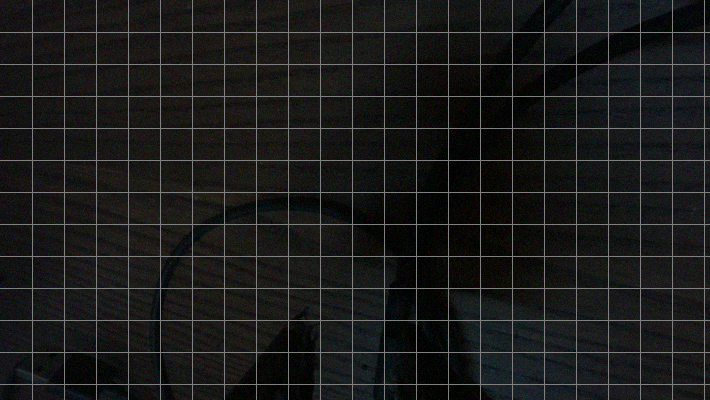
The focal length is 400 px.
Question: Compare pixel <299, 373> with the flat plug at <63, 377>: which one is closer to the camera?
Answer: pixel <299, 373>

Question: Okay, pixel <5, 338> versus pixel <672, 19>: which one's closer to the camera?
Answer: pixel <672, 19>

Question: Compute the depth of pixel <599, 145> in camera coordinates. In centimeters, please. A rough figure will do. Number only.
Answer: 9

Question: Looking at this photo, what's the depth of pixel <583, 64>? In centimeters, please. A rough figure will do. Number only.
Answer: 9

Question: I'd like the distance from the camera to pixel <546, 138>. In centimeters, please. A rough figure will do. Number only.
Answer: 9

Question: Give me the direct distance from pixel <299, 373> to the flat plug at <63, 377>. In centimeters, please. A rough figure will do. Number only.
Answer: 13

